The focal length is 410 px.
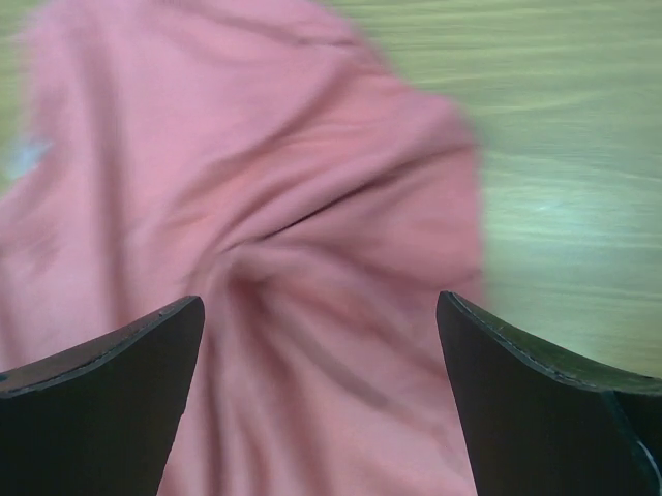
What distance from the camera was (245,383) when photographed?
11.51 inches

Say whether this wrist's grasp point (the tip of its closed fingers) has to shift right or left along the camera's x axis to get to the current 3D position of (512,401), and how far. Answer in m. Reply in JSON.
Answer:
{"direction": "right", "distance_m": 0.044}

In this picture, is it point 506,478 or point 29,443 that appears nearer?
point 29,443

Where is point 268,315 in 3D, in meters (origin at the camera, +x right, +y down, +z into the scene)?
(-0.045, 0.045, 0.283)

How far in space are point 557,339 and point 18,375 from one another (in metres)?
0.246

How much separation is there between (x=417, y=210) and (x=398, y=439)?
0.148 meters

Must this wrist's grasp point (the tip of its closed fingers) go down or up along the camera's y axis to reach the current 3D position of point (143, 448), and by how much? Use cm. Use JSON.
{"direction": "down", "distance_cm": 3.1}

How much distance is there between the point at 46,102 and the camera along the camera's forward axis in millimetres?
326

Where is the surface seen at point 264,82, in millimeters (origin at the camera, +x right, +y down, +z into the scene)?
(-46, -113, 272)

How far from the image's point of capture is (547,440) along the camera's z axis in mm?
73

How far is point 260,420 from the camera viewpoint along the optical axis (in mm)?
291

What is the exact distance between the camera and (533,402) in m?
0.078

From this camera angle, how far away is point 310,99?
26.3 centimetres

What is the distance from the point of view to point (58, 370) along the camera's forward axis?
80mm

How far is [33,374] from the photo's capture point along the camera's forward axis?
0.077 meters

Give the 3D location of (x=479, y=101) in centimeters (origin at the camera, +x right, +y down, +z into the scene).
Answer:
(8.5, -8.6, 23.5)

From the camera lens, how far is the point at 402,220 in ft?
0.828

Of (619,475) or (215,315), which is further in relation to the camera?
(215,315)

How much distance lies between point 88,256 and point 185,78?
16.1 cm

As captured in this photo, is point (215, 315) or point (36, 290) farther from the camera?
point (36, 290)

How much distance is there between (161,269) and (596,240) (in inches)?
11.26

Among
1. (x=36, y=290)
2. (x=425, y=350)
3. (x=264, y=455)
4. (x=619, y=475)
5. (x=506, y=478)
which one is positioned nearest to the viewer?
(x=619, y=475)

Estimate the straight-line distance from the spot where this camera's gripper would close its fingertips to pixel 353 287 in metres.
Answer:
0.117

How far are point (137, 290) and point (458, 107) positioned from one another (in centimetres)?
26.3

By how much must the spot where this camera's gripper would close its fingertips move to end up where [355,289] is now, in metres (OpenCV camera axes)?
(0.020, 0.006, 0.115)

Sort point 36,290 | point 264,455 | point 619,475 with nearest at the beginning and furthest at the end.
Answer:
point 619,475 → point 264,455 → point 36,290

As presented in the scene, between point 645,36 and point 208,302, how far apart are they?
0.306 m
